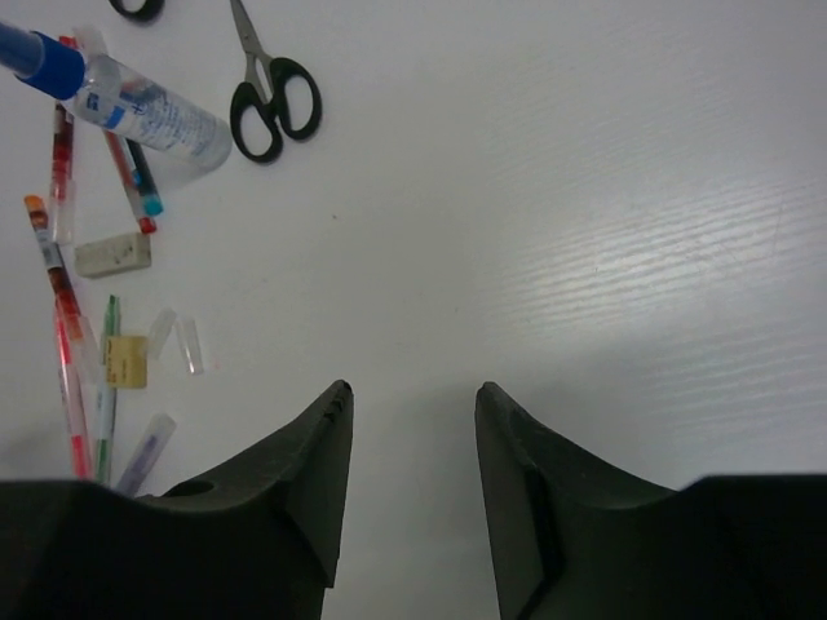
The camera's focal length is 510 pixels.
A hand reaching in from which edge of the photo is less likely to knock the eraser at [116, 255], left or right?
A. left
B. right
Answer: B.
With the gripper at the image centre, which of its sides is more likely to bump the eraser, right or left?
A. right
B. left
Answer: B.
